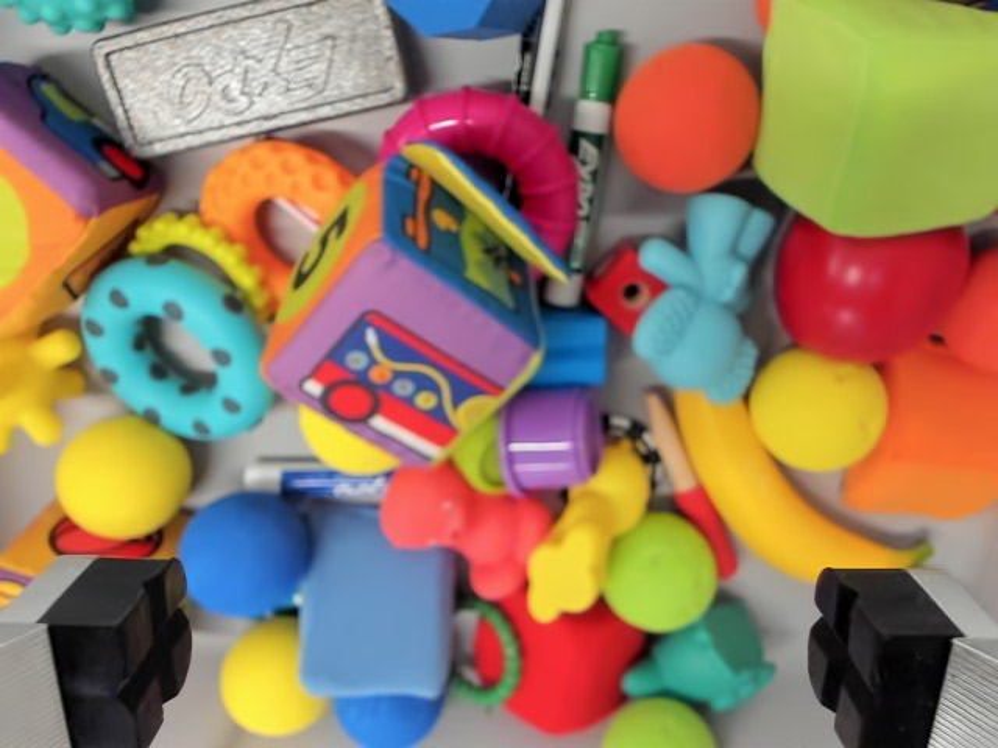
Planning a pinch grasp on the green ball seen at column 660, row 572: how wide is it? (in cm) approximately 5.9 centimetres
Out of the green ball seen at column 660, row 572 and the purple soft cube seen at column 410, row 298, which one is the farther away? the green ball
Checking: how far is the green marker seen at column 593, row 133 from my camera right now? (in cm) approximately 35.8 centimetres
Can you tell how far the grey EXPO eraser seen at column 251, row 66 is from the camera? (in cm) approximately 34.2 centimetres
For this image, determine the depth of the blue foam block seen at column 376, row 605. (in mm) approximately 408 millimetres
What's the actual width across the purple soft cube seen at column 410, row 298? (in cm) approximately 10.2 centimetres
